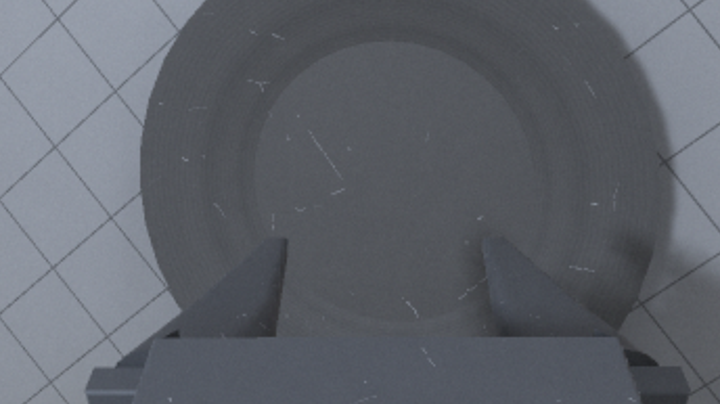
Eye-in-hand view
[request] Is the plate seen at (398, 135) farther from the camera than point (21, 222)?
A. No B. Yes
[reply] A. No
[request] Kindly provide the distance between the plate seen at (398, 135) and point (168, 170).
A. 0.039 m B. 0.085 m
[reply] B. 0.085 m
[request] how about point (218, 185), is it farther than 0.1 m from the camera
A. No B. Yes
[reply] B. Yes
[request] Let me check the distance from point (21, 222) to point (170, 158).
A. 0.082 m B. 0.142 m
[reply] A. 0.082 m
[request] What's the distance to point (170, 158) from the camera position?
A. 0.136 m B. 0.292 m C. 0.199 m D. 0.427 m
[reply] B. 0.292 m
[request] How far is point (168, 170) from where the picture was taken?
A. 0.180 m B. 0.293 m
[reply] B. 0.293 m
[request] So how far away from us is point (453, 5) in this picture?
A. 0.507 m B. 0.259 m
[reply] B. 0.259 m
